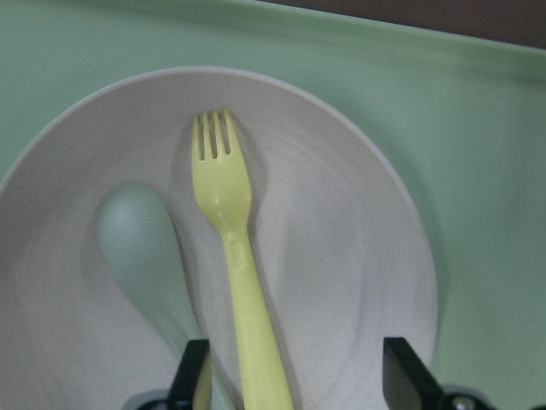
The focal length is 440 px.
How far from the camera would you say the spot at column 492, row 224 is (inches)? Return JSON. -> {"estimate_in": 8.4}
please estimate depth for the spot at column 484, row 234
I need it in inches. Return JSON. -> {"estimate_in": 8.4}
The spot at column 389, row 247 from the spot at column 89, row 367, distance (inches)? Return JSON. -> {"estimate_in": 6.2}
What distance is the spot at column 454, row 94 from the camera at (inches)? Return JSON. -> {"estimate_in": 8.5}
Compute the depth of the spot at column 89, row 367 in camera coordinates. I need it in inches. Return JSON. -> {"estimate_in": 8.5}
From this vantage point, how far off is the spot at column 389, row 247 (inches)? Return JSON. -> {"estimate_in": 8.3}
